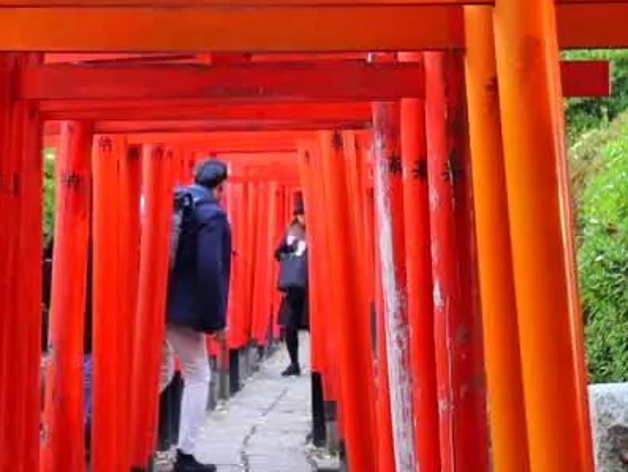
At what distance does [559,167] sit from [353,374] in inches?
123

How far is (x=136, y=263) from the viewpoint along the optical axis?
7.65m

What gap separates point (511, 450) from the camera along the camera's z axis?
9.32ft

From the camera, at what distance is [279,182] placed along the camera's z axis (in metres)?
14.7

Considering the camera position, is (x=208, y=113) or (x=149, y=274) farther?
(x=149, y=274)

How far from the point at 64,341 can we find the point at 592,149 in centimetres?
354

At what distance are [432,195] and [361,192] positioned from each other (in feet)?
8.79

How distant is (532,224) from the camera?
101 inches

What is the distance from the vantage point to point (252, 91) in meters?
3.92

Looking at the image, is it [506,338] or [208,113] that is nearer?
[506,338]

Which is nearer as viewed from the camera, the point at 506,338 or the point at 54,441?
the point at 506,338

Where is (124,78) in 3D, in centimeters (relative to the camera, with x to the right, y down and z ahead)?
(-51, -43, 386)

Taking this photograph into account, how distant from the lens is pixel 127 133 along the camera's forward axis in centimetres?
630

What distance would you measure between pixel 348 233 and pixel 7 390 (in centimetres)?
275

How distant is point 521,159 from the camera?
8.48 feet

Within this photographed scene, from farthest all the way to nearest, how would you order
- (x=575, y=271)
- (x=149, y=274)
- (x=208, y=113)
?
(x=149, y=274) → (x=208, y=113) → (x=575, y=271)

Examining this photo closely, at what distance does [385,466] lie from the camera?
516 centimetres

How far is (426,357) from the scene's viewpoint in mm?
4057

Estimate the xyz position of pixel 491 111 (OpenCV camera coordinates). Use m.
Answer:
(0.35, -0.25, 2.91)

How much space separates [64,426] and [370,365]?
50.0 inches

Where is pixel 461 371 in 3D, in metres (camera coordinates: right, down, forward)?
(0.34, 0.32, 3.48)

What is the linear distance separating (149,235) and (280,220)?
31.0 ft

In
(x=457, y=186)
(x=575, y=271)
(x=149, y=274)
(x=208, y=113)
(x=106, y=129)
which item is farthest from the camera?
(x=149, y=274)
